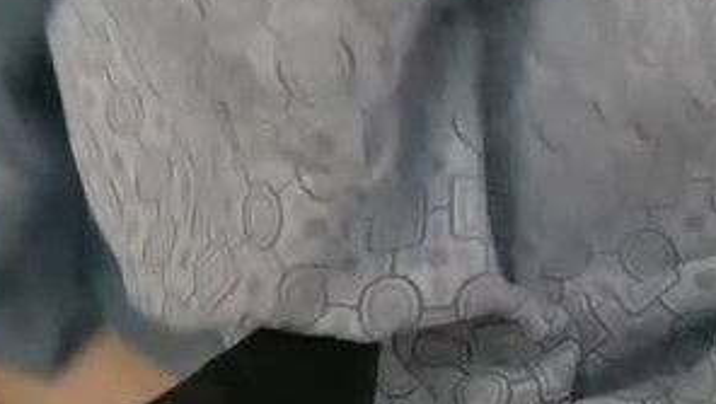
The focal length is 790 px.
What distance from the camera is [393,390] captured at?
0.327ft

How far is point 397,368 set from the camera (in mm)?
98

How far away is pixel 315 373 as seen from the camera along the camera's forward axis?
0.08 meters

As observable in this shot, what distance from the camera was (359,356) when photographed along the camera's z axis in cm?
8.9

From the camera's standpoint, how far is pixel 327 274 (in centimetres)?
9.4
